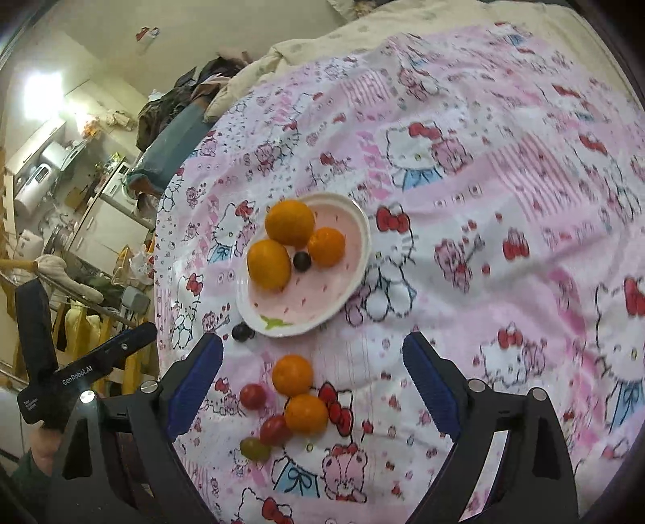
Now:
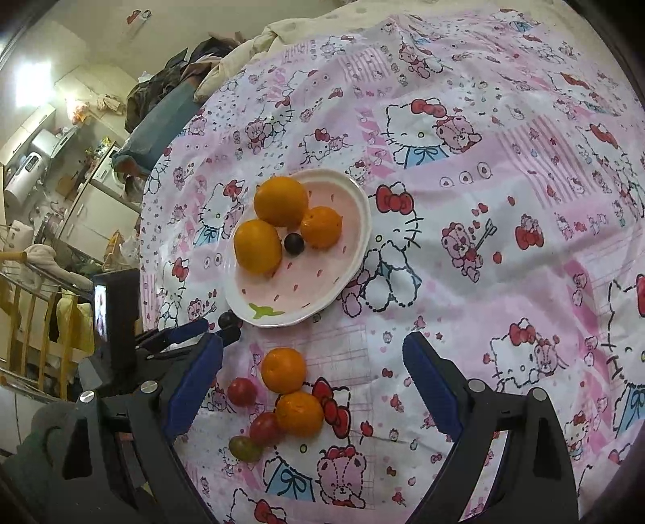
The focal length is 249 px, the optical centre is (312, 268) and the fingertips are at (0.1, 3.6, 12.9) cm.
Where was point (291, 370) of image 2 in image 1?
[298, 374]
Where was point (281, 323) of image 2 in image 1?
[290, 333]
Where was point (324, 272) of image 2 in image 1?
[329, 287]
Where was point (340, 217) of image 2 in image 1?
[343, 237]
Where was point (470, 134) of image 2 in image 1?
[462, 155]
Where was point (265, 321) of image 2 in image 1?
[275, 331]
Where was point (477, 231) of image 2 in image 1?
[467, 246]
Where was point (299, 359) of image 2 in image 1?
[306, 365]
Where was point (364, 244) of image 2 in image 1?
[364, 261]
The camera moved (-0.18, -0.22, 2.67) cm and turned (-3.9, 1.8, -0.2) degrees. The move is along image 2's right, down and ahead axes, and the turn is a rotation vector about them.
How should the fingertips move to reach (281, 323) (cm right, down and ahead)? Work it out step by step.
In image 1: (290, 333)
Lens distortion: small
With the camera's turn undone = (290, 333) rotated by (3.9, -1.8, 0.2) degrees = (282, 315)
Parallax in y = 315 - 323 = -8 px, too small to triangulate
Depth by eye: about 22.5 cm
Right of the camera: about -2.9 cm
Down from the camera: about 5.1 cm
Offset = (right, down, depth) - fingertips = (-2.9, 5.1, 22.5) - (0.1, 3.6, 12.9) = (-3.0, 1.5, 9.6) cm
Between the fingers? no
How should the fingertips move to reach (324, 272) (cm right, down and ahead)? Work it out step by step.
In image 1: (329, 287)
Lens distortion: small
With the camera's turn undone = (329, 287) rotated by (3.9, -1.8, 0.2) degrees = (321, 270)
Parallax in x = 321 - 324 = -3 px, too small to triangulate
Depth by eye: about 25.9 cm
Right of the camera = (x - centre x) * depth / focal length = (324 - 312) * 25.9 / 249 = 1.2 cm
Down from the camera = (y - centre y) * depth / focal length = (272 - 268) * 25.9 / 249 = 0.4 cm
Offset = (right, down, depth) - fingertips = (1.2, 0.4, 25.9) - (0.1, 3.6, 12.9) = (1.1, -3.2, 13.0) cm
Between the fingers? no
